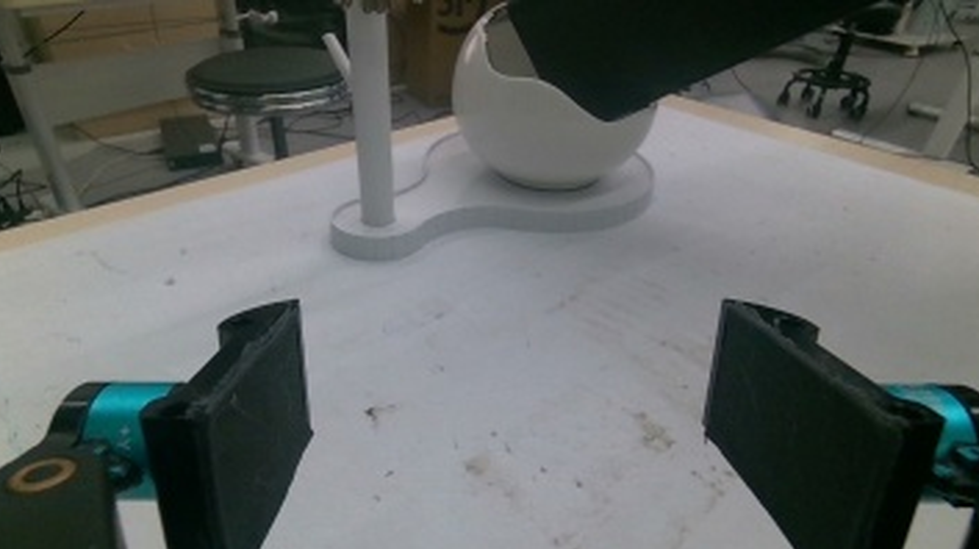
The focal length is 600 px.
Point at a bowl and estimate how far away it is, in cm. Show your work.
Position in the image: (547, 117)
Edges: (456, 61), (613, 166)
Apparent size = sqrt((613 - 456)^2 + (166 - 61)^2) = 189 px
Actual size: about 11.9 cm
Depth = focal length * actual size / apparent size = 600 * 11.9 / 189 = 37.8 cm
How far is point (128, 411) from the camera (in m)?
0.081
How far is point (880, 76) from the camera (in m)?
3.128
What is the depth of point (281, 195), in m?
0.422
